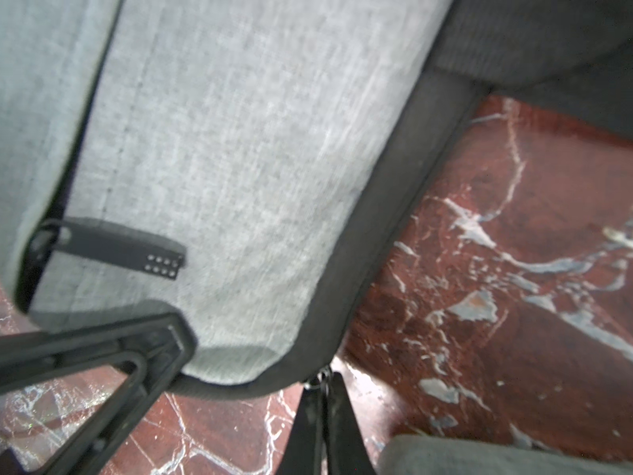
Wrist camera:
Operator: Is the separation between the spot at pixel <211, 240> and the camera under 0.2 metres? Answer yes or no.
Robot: Yes.
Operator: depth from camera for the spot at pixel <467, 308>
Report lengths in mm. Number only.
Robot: 88
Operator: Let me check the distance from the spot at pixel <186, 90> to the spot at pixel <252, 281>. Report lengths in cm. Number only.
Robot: 5.2
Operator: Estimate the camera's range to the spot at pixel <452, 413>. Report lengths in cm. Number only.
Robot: 9.5
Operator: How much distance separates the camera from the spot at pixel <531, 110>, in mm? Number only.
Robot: 74
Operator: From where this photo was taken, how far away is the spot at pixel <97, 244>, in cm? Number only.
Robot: 7.4
